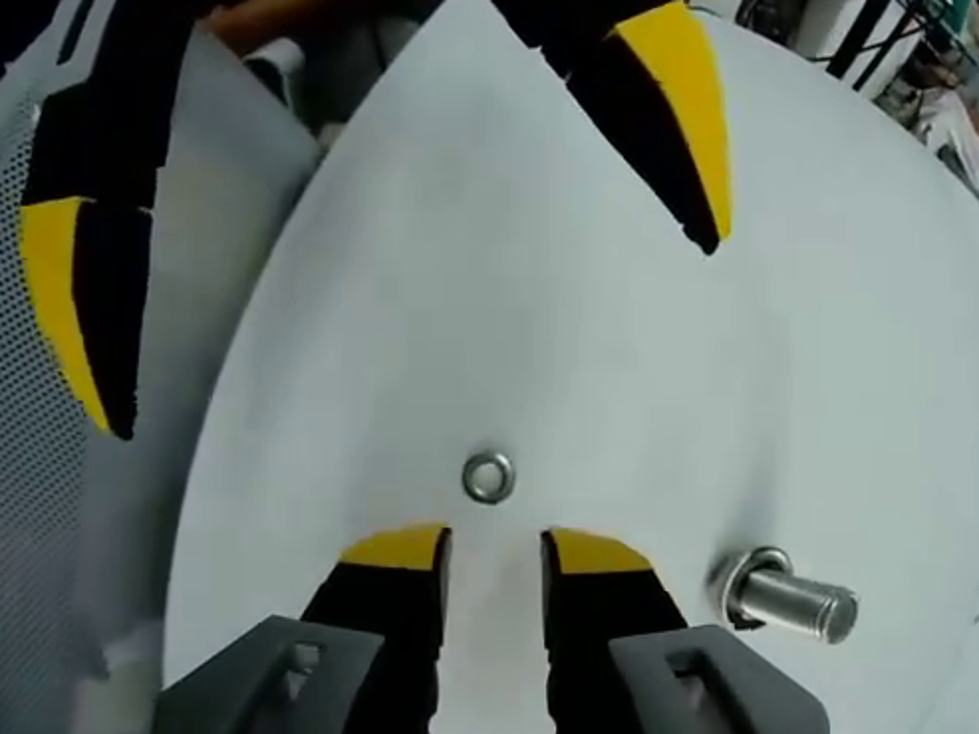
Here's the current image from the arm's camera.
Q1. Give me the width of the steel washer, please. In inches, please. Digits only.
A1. 0.8

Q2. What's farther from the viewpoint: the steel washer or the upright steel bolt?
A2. steel washer

